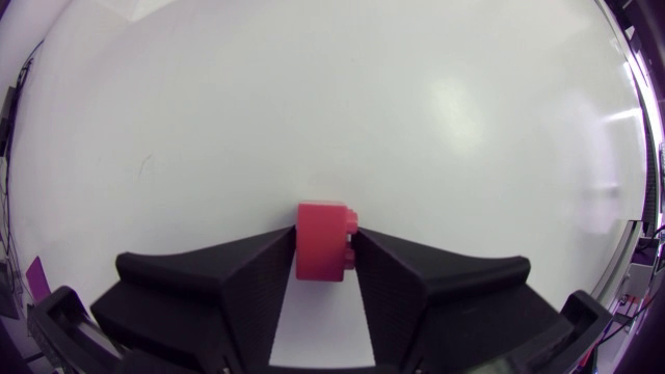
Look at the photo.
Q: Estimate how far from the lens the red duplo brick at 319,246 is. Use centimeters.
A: around 9.4 cm
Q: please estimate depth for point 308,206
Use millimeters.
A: around 95 mm
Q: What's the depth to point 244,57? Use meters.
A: around 0.131 m
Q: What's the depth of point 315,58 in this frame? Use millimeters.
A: around 129 mm
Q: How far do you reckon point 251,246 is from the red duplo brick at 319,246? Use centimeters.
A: around 3.4 cm
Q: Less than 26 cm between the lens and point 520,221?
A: yes
